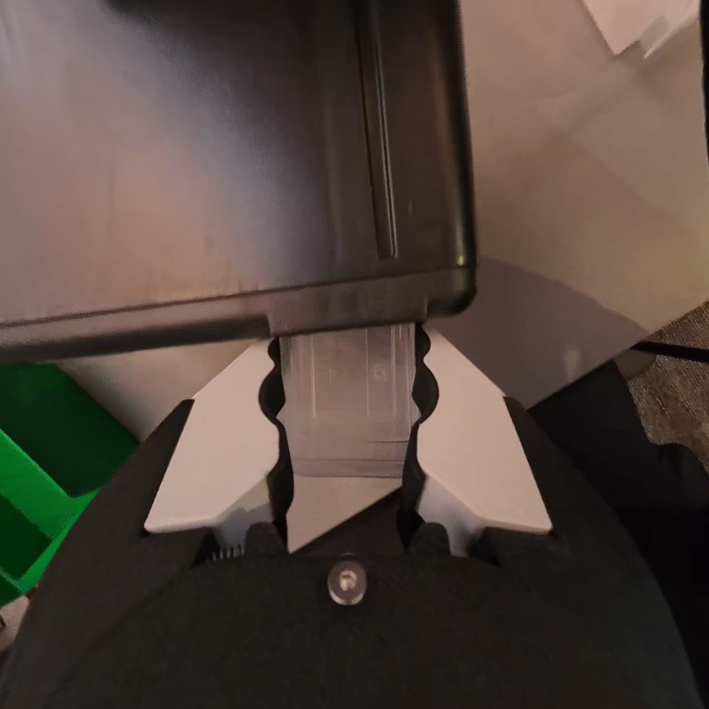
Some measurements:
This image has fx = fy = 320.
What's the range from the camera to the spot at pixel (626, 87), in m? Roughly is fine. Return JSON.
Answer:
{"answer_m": 0.27}
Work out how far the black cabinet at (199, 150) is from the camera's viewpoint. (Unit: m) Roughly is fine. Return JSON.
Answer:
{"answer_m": 0.10}
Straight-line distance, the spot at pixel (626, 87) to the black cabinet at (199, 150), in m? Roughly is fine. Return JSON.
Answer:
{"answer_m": 0.36}
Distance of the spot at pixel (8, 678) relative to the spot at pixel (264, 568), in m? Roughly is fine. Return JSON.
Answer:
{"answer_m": 0.03}
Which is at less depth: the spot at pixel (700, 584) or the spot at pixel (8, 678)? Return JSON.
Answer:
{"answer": "spot at pixel (8, 678)"}
